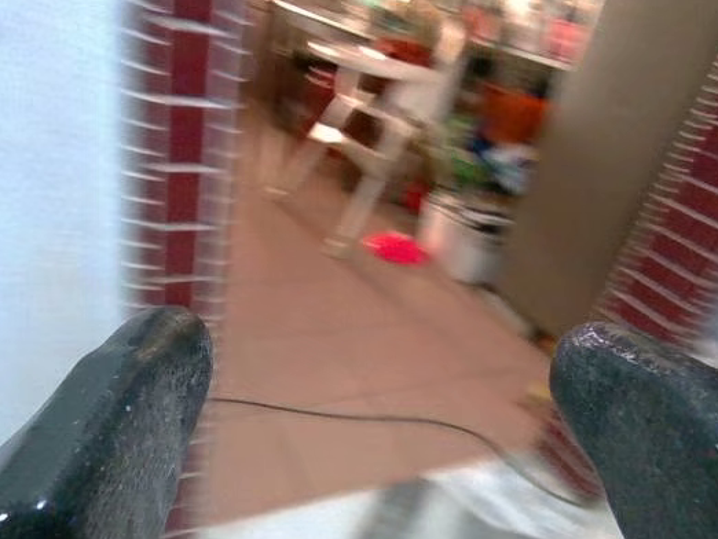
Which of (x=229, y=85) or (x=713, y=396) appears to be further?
(x=229, y=85)

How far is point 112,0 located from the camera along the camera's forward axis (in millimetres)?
392

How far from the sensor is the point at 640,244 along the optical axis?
1.095m

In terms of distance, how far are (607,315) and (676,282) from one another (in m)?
0.151

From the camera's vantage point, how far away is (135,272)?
47.4cm

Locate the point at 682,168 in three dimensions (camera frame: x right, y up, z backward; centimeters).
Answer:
(58.6, 18.3, -103.4)

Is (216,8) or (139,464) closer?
(139,464)

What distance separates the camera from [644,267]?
108.4 cm

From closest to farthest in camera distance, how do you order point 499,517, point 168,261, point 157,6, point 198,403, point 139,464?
point 139,464 < point 198,403 < point 157,6 < point 168,261 < point 499,517

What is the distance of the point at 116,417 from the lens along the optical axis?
64mm

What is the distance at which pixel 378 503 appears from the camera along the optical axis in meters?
1.077

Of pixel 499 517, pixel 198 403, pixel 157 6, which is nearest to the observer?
pixel 198 403

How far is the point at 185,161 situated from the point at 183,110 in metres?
0.038

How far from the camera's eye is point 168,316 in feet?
0.300

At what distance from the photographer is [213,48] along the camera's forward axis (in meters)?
0.418

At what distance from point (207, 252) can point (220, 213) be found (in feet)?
0.118

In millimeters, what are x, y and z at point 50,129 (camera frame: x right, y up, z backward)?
(-232, 105, -415)

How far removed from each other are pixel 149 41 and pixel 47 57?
0.071 metres

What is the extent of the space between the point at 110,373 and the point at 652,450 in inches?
2.87

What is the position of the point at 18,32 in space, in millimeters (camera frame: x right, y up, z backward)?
(-233, 163, -381)

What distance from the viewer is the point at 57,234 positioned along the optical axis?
1.484 feet

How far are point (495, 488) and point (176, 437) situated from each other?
1.220 meters

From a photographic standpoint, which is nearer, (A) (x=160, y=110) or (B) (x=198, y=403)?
(B) (x=198, y=403)
